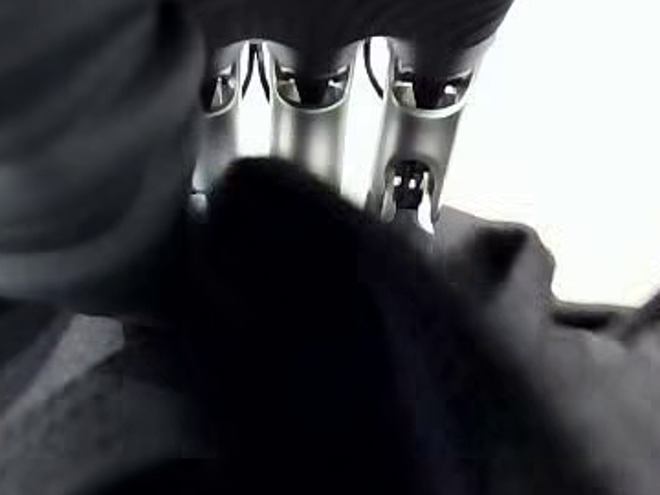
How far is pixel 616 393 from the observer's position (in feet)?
0.291

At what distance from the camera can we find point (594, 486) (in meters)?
0.075

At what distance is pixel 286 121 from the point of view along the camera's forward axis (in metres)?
0.124

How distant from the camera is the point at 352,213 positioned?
9.3 cm

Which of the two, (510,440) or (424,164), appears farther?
(424,164)

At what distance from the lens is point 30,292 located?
7.1 centimetres

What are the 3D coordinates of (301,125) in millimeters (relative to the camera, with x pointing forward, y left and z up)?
(124, 6, 25)

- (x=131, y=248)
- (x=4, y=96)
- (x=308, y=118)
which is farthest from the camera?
(x=308, y=118)

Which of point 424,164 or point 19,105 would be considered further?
point 424,164

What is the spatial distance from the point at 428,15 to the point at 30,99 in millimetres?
61

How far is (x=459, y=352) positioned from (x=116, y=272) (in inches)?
2.16

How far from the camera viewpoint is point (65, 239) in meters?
0.066

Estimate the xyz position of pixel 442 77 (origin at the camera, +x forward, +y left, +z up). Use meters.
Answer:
(0.116, -0.020, 0.031)

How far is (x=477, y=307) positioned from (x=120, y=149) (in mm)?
64

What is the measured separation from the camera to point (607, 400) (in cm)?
8.6

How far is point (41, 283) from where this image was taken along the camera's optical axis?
2.76 inches

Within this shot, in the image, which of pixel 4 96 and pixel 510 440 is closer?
pixel 4 96

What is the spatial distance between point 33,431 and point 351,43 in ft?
0.252

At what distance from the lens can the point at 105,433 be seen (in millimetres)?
73

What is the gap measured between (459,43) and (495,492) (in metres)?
0.071

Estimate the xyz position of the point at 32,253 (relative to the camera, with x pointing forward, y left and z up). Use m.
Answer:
(0.066, 0.036, -0.001)

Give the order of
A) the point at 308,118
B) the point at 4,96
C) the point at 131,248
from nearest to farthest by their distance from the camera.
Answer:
1. the point at 4,96
2. the point at 131,248
3. the point at 308,118
